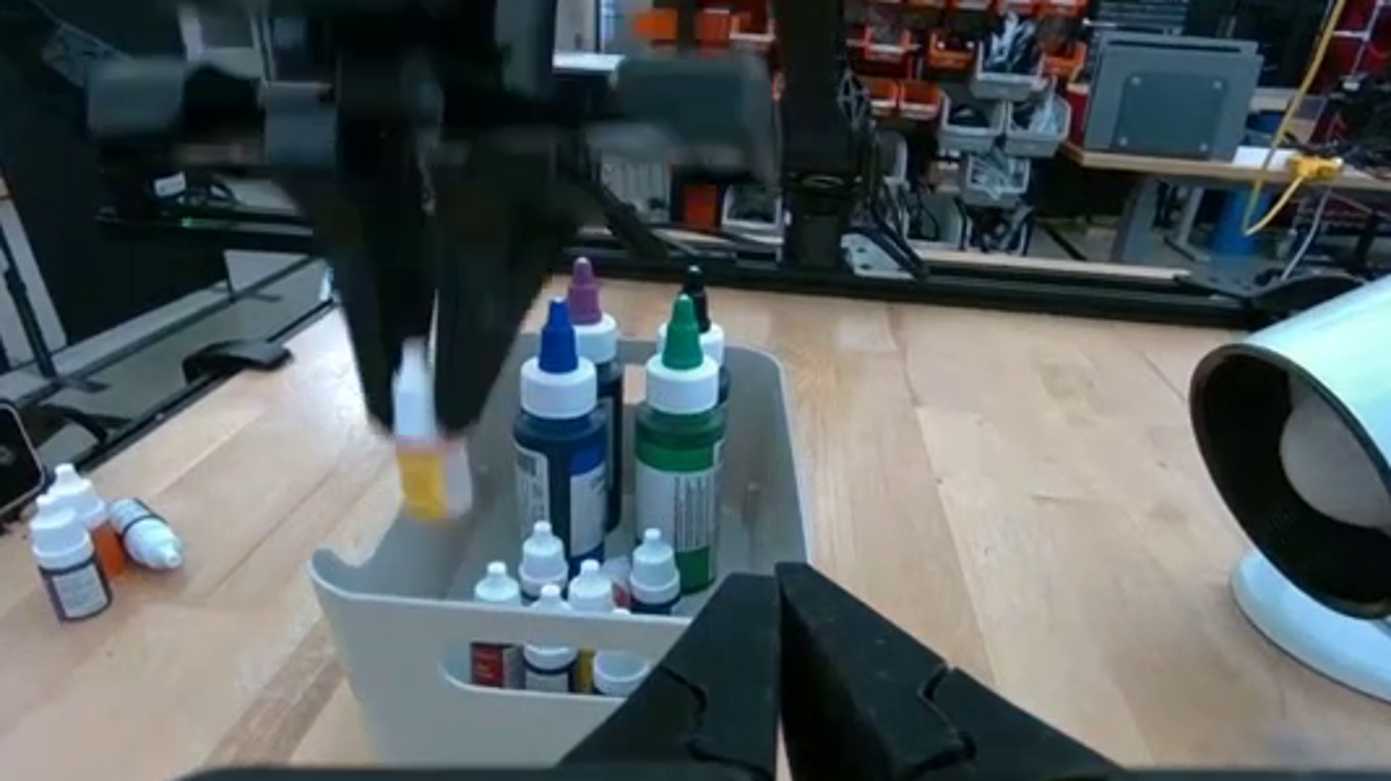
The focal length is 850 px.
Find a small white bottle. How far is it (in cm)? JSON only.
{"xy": [66, 553], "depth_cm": 30.7}
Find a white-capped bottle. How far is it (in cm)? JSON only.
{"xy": [493, 657], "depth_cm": 22.8}
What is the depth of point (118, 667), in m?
0.30
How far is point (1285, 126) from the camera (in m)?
2.02
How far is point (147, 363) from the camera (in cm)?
249.4
